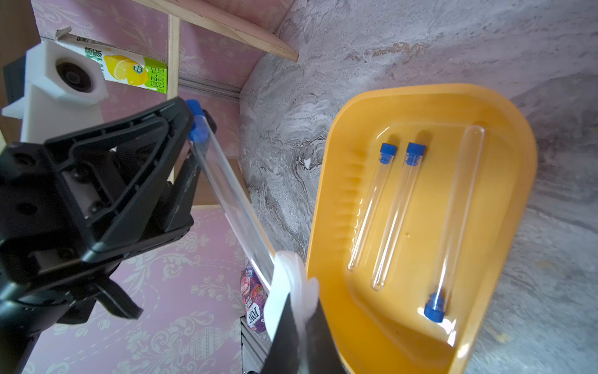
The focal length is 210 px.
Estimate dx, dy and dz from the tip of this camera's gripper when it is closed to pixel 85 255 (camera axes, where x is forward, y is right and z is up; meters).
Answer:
(0.012, -0.110, 0.016)

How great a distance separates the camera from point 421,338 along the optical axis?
207mm

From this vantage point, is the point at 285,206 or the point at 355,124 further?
the point at 285,206

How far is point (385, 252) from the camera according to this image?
237 millimetres

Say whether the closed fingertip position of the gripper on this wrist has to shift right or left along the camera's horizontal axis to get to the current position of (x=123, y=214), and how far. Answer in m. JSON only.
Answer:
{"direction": "left", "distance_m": 0.091}

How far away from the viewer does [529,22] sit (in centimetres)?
15.0

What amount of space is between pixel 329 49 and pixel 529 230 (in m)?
0.319

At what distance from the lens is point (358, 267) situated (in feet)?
0.890

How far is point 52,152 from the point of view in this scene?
0.112 metres

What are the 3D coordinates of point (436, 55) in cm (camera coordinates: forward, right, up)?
(20.3, 13.3, 11.6)

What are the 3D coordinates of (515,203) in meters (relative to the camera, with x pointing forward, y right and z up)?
(0.108, 0.112, -0.010)

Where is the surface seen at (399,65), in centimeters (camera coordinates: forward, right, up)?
(23.5, 11.2, 12.3)

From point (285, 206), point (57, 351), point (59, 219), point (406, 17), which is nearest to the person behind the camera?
point (59, 219)

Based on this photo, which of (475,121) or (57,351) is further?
(57,351)

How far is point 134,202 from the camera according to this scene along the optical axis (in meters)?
0.109

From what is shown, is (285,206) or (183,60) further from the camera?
(183,60)

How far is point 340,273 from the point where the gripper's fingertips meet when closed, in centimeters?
20.5

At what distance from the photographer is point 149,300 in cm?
57.8

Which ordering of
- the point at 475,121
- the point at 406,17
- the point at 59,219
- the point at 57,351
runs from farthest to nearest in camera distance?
the point at 57,351 → the point at 406,17 → the point at 475,121 → the point at 59,219

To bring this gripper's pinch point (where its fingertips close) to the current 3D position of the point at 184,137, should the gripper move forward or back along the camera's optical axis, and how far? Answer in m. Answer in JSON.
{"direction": "forward", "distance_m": 0.020}

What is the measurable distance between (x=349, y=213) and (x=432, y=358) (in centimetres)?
15.2

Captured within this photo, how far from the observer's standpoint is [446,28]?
195 millimetres

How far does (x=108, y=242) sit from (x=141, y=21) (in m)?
0.613

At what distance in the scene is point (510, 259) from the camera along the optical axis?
0.158 meters

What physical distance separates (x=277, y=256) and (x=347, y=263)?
21.4 centimetres

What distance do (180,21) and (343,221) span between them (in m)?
0.356

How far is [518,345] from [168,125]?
0.898ft
